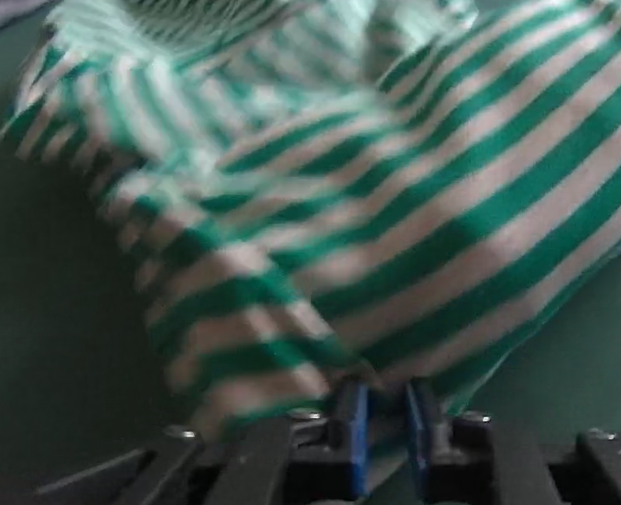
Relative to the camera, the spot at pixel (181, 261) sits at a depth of 18.9 centimetres.
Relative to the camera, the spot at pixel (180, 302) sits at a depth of 18.6 centimetres.
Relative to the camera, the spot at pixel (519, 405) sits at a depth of 18.1 centimetres.
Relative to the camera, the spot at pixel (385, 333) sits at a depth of 17.1 centimetres.
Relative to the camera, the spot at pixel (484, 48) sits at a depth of 21.4 centimetres.
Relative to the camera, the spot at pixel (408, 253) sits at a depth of 17.4 centimetres.
